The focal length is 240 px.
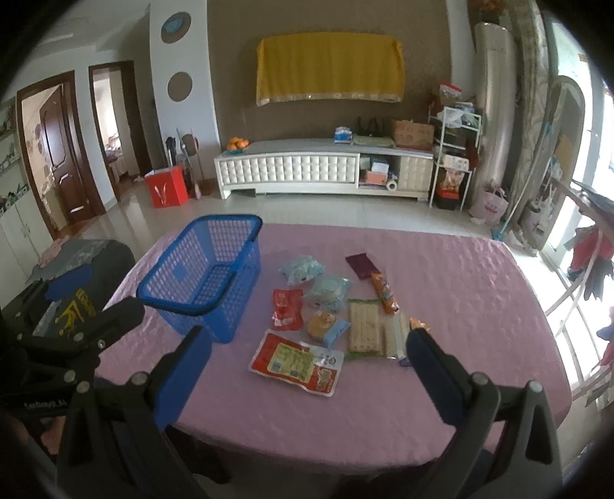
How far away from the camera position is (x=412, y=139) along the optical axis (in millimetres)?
1445

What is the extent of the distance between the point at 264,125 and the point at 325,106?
1.793 feet

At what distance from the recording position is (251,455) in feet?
0.81

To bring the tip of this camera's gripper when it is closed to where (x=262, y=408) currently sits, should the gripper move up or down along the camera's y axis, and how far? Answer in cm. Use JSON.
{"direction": "down", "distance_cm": 18.6}

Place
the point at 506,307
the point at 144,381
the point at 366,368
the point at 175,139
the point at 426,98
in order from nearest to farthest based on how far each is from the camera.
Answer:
the point at 144,381 → the point at 366,368 → the point at 506,307 → the point at 426,98 → the point at 175,139

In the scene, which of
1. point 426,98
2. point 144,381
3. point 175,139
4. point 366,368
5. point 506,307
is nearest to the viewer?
point 144,381

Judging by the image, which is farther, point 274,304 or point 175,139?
point 175,139

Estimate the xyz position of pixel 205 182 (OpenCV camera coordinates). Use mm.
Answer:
(-998, -753, 2038)

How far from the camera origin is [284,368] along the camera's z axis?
1.139 ft

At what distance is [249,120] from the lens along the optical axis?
1741 millimetres

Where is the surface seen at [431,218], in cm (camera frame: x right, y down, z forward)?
(90.3, -30.1, 152.9)

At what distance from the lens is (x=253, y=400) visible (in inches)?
12.13

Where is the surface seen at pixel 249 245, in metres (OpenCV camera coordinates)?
(-0.104, -0.027, 0.410)

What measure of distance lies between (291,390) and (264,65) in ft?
6.61

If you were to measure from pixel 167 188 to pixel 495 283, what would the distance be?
2.26 metres

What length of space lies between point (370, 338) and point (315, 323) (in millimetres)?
99

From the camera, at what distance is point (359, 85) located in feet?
4.57

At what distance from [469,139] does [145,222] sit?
2.75 m

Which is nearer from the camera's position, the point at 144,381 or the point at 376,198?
the point at 144,381

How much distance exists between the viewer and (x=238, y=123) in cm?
176.4

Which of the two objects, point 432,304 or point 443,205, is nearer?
point 432,304

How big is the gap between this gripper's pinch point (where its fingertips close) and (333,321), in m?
0.28

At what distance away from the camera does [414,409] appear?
280 mm

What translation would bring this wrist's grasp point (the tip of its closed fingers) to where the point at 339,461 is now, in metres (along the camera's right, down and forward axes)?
(0.042, 0.239, 0.102)

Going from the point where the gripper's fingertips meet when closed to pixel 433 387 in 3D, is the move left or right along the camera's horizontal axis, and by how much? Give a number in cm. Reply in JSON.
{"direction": "right", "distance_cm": 5.1}

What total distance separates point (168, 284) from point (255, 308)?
0.18 meters

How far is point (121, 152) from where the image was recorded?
2.59 meters
